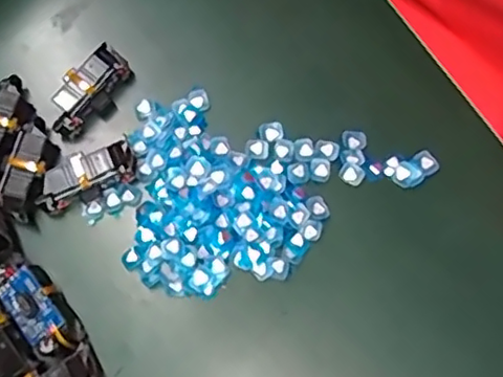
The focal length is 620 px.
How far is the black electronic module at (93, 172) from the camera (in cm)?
32.6
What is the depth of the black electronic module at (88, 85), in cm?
34.3
